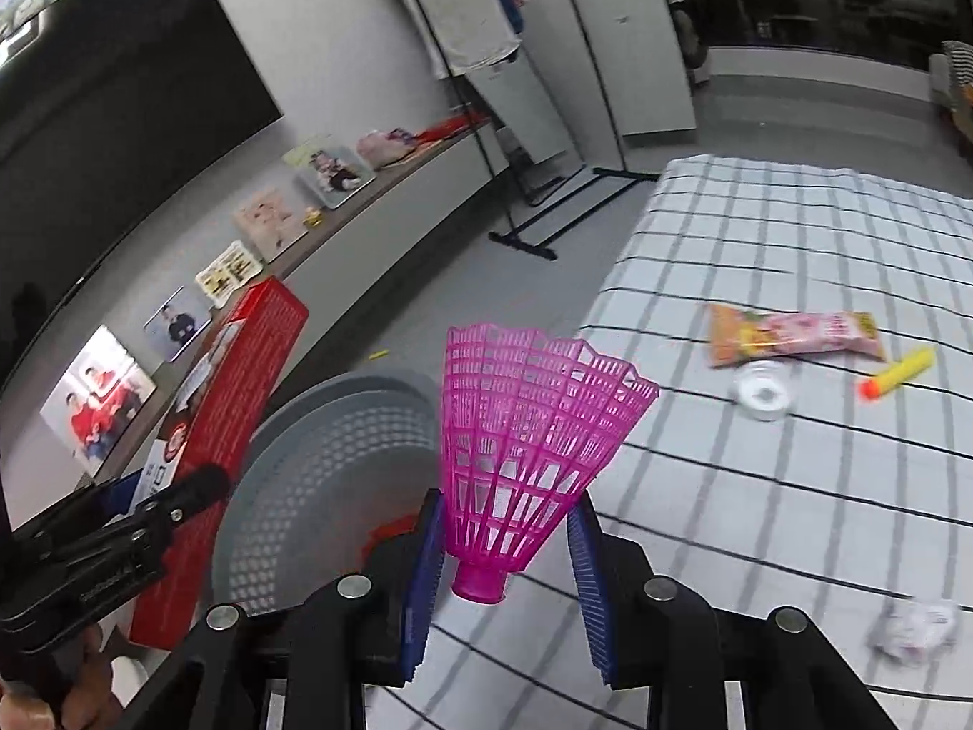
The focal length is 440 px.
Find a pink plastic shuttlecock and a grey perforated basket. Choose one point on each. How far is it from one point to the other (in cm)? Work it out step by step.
Pink plastic shuttlecock: pixel (537, 411), depth ≈ 10.1 cm
Grey perforated basket: pixel (346, 460), depth ≈ 42.3 cm
Difference in the image plane ≈ 17.7 cm
Depth difference = 42.3 − 10.1 = 32.2 cm
Distance = √(difference in the image plane² + depth difference²) = √(17.7² + 32.2²) = 36.7 cm
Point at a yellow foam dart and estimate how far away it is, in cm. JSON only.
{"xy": [879, 389], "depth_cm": 19.8}
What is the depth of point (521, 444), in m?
0.102
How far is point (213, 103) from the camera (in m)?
0.768
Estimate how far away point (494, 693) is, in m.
0.182
